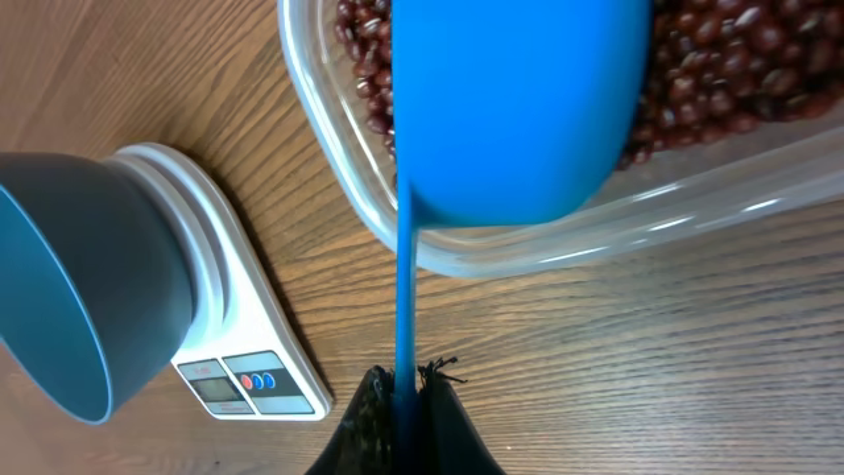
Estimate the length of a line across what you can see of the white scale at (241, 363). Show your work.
Real size ≈ 21.7 cm
Opposite edges: (131, 147), (271, 420)
Apparent size = sqrt((271 - 131)^2 + (420 - 147)^2) = 307 px
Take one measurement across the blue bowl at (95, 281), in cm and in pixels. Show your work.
Real size ≈ 15.3 cm
Opposite edges: (96, 164), (96, 422)
Apparent size = 422 - 164 = 258 px
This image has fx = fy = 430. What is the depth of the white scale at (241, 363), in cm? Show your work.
Depth = focal length * real size / apparent size = 430 * 21.7 / 307 = 30.4 cm
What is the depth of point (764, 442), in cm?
16.9
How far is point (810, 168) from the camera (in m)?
0.08
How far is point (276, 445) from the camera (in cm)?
36.1
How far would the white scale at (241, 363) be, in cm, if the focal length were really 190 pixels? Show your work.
Depth = focal length * real size / apparent size = 190 * 21.7 / 307 = 13.4 cm
